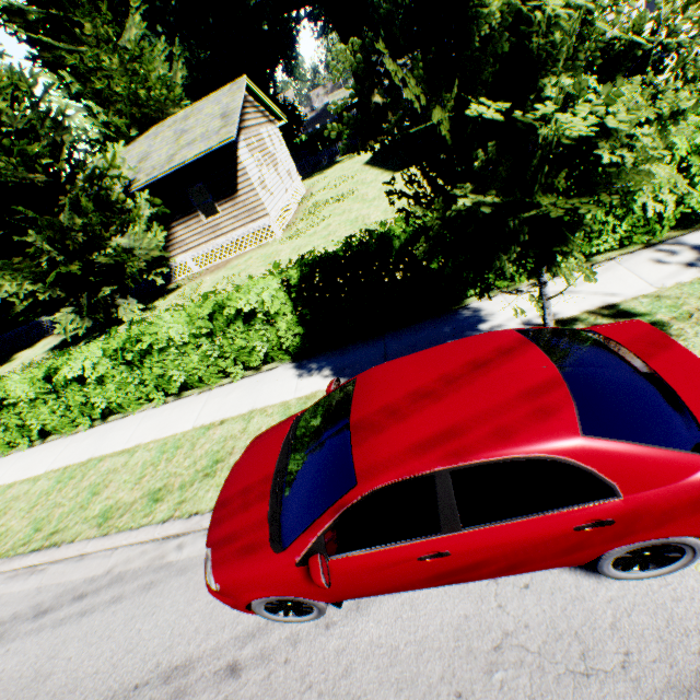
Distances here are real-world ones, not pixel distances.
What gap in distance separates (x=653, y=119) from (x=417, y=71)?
78.9 inches

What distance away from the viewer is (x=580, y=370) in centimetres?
271

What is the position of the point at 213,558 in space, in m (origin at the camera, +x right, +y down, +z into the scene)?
(-1.31, 2.01, 3.37)

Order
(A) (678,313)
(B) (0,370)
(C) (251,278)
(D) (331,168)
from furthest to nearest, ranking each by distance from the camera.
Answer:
(D) (331,168) > (B) (0,370) > (C) (251,278) > (A) (678,313)

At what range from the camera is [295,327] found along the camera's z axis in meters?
6.96

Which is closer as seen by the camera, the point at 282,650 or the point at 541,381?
the point at 541,381

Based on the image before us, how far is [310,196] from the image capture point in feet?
75.8

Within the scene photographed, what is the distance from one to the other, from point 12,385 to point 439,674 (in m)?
10.3

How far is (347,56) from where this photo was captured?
93.4 inches

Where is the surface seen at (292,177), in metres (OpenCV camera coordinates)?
(-3.77, -11.31, 22.98)

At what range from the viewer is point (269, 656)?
132 inches

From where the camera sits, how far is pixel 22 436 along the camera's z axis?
29.4 ft

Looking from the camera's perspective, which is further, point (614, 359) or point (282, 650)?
point (282, 650)

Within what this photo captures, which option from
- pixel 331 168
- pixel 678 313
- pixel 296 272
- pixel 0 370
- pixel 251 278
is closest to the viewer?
pixel 678 313

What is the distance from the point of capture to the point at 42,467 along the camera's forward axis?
7.99 m

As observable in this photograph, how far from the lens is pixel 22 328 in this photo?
20906 millimetres

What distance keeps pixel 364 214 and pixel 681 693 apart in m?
14.5

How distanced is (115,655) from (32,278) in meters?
14.0

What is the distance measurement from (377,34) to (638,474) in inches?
3071

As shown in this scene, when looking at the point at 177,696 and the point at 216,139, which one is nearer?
the point at 177,696

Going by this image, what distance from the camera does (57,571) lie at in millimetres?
5383

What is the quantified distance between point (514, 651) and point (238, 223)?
704 inches

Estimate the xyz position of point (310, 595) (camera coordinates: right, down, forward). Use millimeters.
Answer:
(-346, 2128, 3033)
